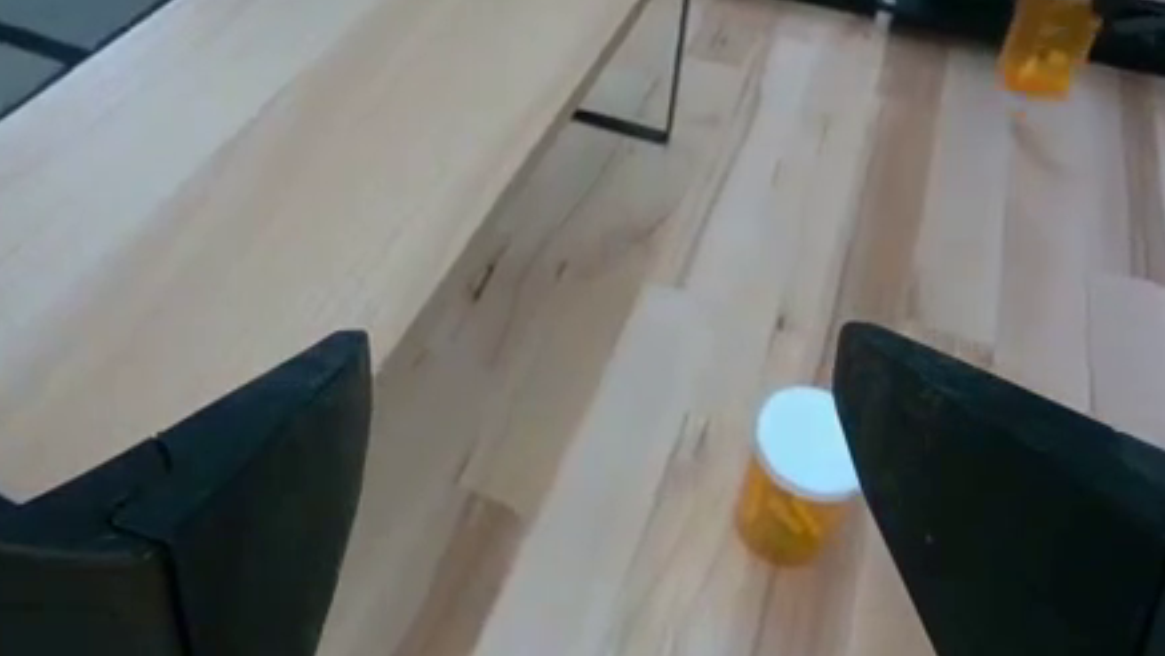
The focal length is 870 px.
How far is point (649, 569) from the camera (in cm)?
35.2
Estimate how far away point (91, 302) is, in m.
0.264
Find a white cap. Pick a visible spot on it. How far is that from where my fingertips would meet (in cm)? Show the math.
Where the fingertips would meet: pixel (603, 367), depth: about 11.0 cm
White cap: pixel (801, 438), depth: about 32.1 cm
Forward = object depth - fingertip depth = 32.1 - 11.0 = 21.1 cm
Right of the fingertips: about 9.3 cm
Down from the fingertips: about 6.4 cm
Straight-line distance = sqrt(forward^2 + right^2 + down^2) = sqrt(21.1^2 + 9.3^2 + 6.4^2) = 23.9 cm
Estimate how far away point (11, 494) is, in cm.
21.8
